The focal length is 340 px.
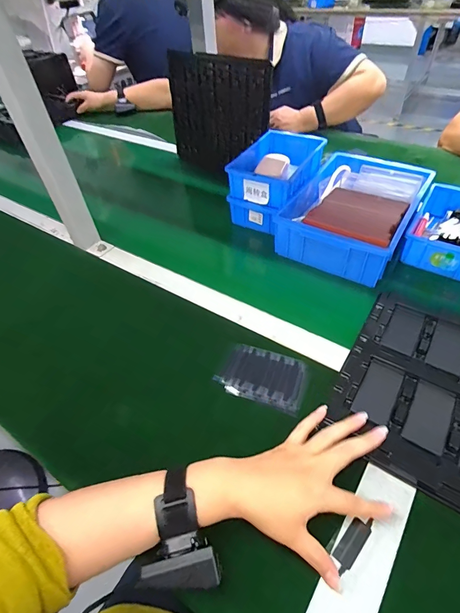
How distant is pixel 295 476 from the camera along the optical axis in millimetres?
321

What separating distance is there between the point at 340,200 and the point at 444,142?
503 mm

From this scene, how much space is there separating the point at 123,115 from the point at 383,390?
1.319 metres

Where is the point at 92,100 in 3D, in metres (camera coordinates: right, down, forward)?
(-0.509, -0.762, 1.238)

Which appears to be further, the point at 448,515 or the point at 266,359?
the point at 266,359

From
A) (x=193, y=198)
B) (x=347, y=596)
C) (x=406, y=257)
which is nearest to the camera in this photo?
(x=347, y=596)

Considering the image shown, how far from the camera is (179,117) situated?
0.893 metres

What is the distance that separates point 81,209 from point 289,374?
1.668ft

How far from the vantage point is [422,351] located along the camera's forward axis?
1.527 feet

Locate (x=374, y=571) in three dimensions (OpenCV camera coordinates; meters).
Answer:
(0.135, 0.247, 0.313)

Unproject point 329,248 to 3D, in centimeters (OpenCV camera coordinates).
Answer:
(16.8, -9.9, 56.9)

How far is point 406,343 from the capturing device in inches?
18.74

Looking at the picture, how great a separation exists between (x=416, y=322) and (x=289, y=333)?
0.619ft

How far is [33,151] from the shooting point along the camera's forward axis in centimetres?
55.6

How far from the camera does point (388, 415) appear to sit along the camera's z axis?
0.402 meters

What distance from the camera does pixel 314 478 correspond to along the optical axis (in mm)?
323

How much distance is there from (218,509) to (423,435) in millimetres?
250

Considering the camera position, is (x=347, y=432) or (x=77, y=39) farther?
(x=77, y=39)

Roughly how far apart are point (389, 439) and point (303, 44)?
41.01 inches

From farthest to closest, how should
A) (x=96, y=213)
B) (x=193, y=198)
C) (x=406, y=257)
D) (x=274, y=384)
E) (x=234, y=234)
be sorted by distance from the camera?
1. (x=96, y=213)
2. (x=193, y=198)
3. (x=234, y=234)
4. (x=406, y=257)
5. (x=274, y=384)

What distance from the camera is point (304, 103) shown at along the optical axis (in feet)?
3.398

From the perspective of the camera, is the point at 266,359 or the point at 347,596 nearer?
the point at 347,596

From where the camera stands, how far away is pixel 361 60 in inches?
35.69
